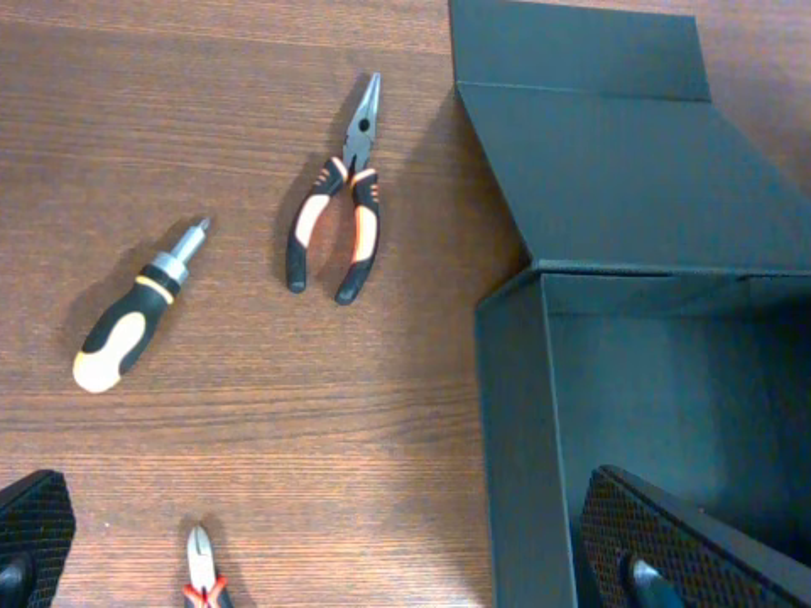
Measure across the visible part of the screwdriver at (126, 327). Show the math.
True size ≈ 11.9 cm
Edge pixels: (83, 388), (204, 217)
Apparent size = sqrt((204 - 83)^2 + (388 - 217)^2) = 209 px
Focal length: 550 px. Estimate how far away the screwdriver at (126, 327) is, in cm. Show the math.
Distance from the camera = focal length * true size / apparent size = 550 * 11.9 / 209 = 31.3 cm
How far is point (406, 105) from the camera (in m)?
0.38
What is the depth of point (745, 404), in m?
0.36
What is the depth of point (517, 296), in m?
0.30
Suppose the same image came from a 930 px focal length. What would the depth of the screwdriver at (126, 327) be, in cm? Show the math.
Distance from the camera = focal length * true size / apparent size = 930 * 11.9 / 209 = 53.0 cm
